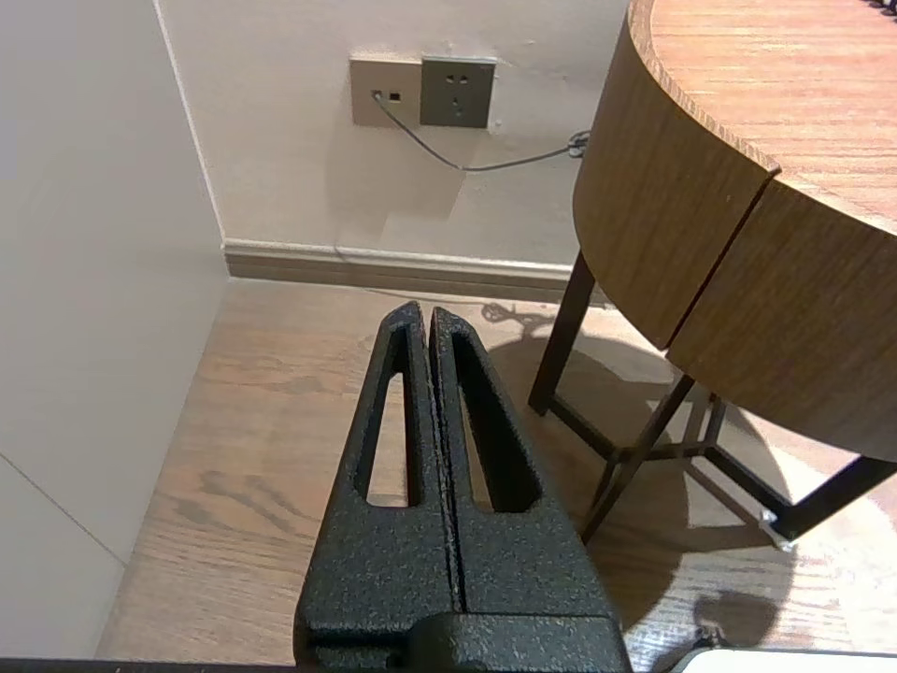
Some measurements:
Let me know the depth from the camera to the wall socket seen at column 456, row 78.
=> Looking through the camera, the wall socket seen at column 456, row 78 is about 30.7 inches away.
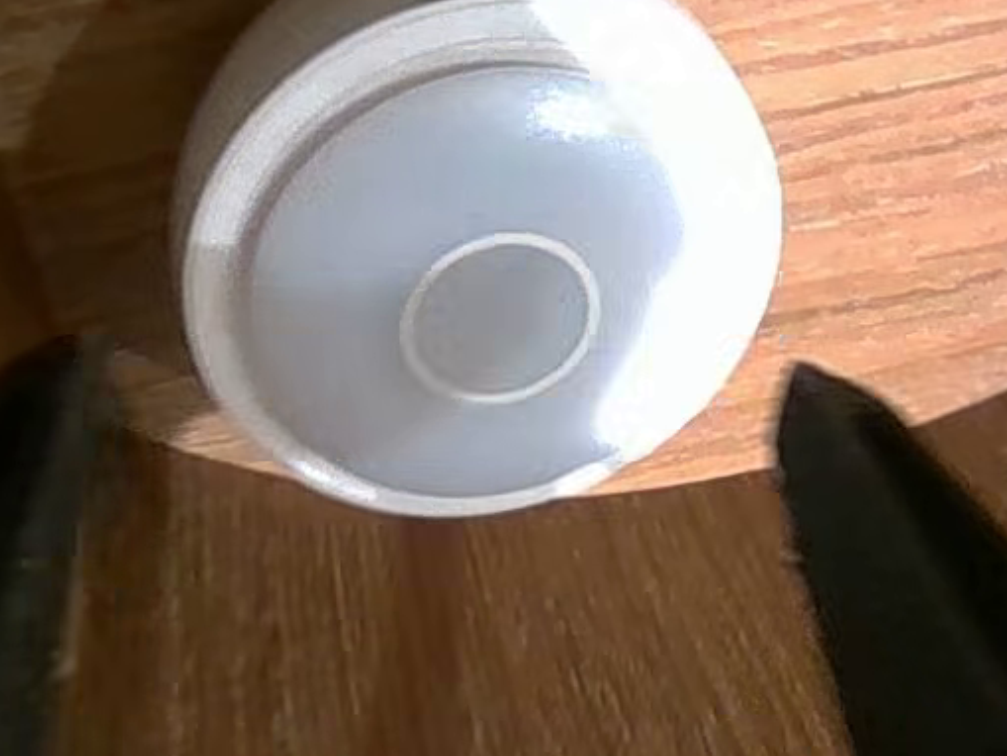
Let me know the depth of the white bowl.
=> Looking through the camera, the white bowl is about 6.2 inches away.
